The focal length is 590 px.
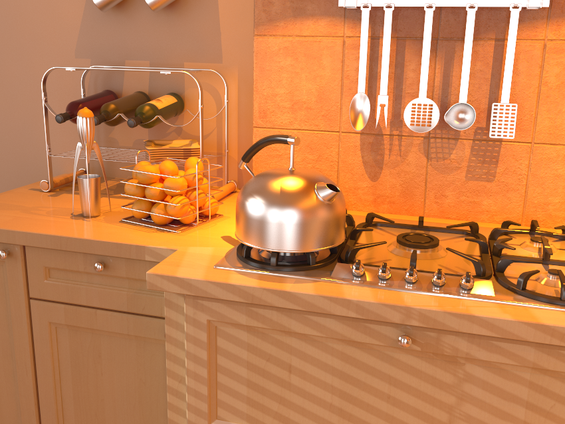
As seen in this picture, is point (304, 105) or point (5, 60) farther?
point (5, 60)

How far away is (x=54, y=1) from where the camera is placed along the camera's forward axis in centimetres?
194

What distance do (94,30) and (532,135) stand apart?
1383 millimetres

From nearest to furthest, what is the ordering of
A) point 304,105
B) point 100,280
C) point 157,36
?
point 100,280
point 304,105
point 157,36

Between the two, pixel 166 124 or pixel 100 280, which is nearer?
pixel 100 280

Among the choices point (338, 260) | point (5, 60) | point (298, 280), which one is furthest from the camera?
point (5, 60)

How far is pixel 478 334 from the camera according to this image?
3.40 feet

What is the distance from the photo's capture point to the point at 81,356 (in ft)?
4.98

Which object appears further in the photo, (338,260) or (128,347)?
(128,347)

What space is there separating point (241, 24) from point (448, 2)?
0.64 metres

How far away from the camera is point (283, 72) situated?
1638 millimetres

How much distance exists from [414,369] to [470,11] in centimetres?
87

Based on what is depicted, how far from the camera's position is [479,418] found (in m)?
1.10

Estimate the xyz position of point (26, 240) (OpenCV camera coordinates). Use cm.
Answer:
(-62, 7, 144)

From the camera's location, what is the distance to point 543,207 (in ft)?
5.06

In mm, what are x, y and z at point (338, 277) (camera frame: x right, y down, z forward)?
(110, 129, 1166)

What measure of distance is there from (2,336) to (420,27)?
1365mm

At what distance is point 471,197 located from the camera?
1.59 metres

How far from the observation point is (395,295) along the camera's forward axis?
110cm

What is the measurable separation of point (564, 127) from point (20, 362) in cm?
153

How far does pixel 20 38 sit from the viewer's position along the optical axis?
201cm

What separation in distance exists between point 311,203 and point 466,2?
26.9 inches

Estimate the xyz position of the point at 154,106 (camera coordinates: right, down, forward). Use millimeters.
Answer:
(-373, -309, 1713)
